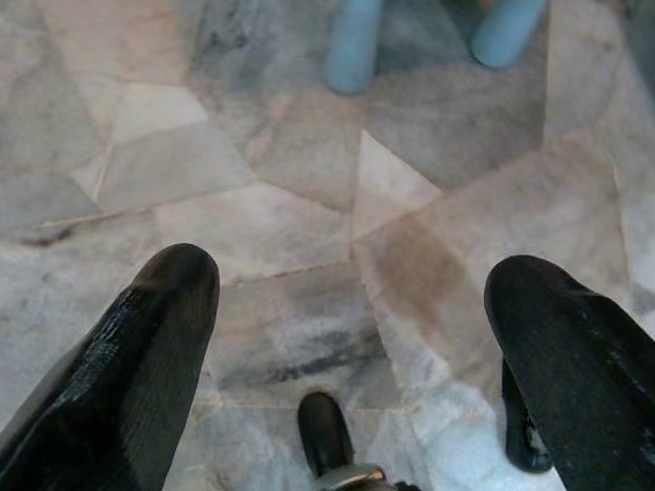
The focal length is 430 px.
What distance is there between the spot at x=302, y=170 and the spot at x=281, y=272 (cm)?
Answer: 17.1 centimetres
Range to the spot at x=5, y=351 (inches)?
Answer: 25.5 inches
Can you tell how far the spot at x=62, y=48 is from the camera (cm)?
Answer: 76.5 centimetres
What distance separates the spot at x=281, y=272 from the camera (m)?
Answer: 0.679 metres
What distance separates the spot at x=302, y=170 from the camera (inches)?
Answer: 28.1 inches
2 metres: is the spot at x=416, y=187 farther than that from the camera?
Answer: No
